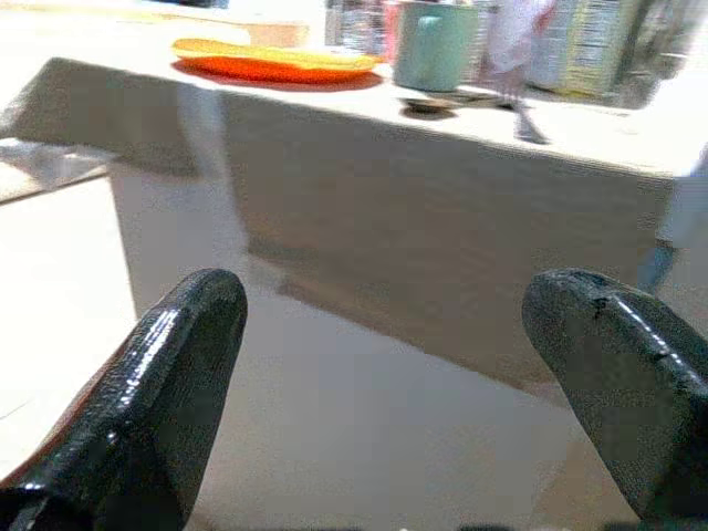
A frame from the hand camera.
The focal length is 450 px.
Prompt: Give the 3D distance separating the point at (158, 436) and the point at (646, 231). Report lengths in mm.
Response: Around 266 millimeters

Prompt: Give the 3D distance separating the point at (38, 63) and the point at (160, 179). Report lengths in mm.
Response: Around 158 millimeters

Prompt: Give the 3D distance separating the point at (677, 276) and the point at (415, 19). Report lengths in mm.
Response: Around 312 millimeters

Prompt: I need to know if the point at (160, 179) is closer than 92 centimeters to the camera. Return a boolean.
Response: True

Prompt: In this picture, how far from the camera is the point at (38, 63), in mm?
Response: Around 418 millimeters

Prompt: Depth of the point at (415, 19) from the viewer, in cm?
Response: Around 41.0 centimeters

